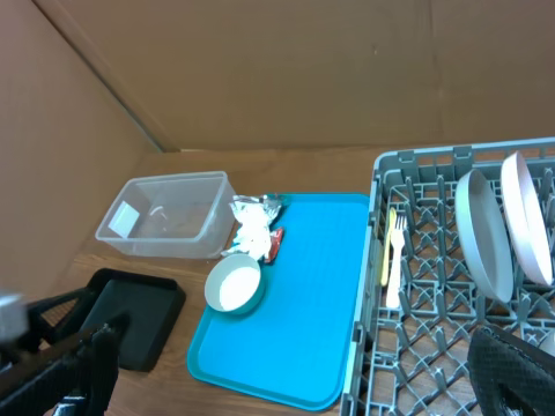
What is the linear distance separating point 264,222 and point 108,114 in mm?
651

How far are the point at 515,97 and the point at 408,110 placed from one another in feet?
0.615

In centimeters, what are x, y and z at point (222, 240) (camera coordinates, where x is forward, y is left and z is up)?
(83.2, 11.9, -7.2)

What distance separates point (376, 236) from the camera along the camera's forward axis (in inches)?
24.46

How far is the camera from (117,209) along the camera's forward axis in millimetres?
952

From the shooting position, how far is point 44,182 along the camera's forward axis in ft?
3.200

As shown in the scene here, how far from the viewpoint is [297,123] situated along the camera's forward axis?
894 mm

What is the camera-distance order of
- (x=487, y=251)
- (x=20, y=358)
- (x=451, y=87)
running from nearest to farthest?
(x=20, y=358), (x=487, y=251), (x=451, y=87)

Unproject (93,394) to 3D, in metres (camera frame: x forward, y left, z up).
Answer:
(0.086, 0.042, -0.042)

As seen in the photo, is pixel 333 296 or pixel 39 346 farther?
pixel 333 296

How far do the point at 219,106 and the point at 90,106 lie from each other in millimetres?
401

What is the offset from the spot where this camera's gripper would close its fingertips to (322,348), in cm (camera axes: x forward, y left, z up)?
(52.6, -7.1, -19.9)

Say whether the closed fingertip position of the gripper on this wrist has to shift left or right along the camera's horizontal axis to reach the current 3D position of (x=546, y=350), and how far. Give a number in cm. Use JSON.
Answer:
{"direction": "right", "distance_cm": 31.1}

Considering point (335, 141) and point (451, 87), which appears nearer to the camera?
point (451, 87)

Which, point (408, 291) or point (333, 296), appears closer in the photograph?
point (408, 291)

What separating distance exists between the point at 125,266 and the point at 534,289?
0.862 m

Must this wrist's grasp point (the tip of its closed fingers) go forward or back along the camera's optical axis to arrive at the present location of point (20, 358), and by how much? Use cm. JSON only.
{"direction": "forward", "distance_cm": 29.7}

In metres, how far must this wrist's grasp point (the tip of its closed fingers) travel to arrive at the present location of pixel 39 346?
0.442

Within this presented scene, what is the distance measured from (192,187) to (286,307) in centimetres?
40.0

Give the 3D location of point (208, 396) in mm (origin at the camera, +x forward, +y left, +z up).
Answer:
(655, 119, -328)

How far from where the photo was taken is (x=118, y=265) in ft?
3.143

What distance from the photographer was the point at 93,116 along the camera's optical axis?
1084 mm

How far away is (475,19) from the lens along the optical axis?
561 mm

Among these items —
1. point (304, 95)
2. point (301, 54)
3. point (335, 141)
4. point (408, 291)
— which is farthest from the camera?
point (335, 141)

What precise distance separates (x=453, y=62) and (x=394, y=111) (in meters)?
0.155

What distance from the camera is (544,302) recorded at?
50.5 centimetres

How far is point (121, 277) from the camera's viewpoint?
90.2 centimetres
